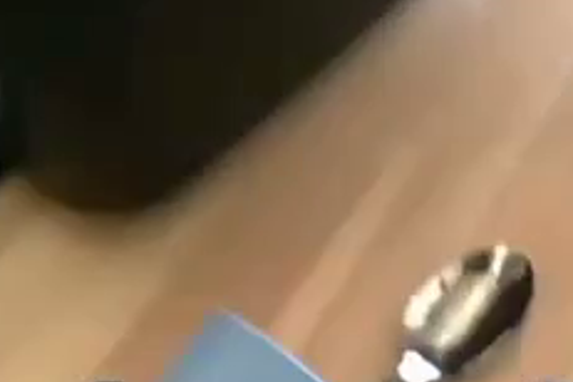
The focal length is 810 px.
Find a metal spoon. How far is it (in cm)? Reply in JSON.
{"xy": [467, 306], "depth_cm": 25.4}
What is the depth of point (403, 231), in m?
0.291
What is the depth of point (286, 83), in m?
0.310
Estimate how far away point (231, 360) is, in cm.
18.9
